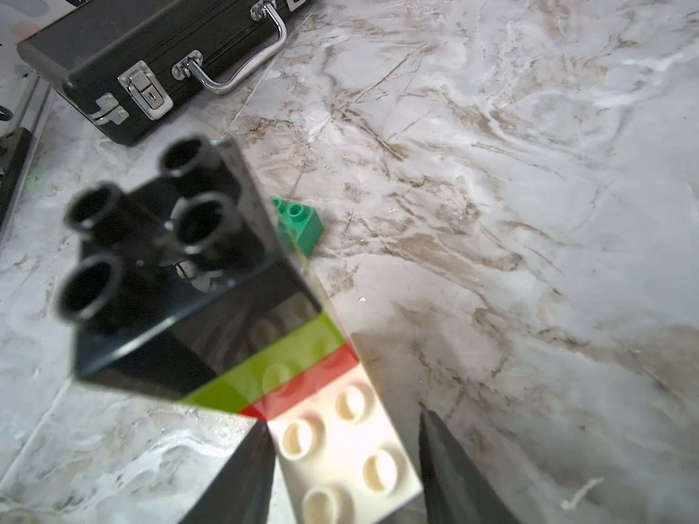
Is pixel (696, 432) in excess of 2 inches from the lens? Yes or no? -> yes
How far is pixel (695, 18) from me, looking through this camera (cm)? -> I'd say 20.9 centimeters.
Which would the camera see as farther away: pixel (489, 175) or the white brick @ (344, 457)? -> Pixel (489, 175) is further away.
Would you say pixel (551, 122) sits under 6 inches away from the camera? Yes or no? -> no
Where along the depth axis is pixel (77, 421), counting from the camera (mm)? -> 162 millimeters.
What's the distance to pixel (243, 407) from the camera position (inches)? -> Approximately 2.9 inches.
